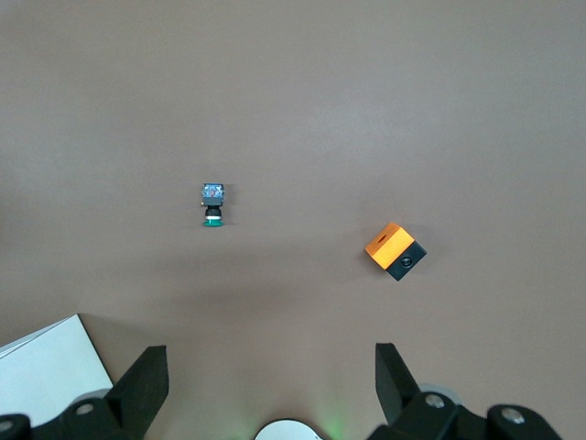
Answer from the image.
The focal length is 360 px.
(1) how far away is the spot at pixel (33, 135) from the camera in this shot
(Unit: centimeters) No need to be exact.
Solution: 67 cm.
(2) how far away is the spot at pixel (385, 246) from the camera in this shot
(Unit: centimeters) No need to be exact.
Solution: 60 cm.
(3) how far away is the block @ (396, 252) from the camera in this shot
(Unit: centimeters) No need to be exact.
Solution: 60 cm.
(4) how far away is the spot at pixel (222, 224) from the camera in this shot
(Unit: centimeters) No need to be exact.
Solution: 66 cm.
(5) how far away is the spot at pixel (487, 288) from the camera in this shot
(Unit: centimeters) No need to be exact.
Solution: 68 cm.
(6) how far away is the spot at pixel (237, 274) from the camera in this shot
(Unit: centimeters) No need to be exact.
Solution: 69 cm.
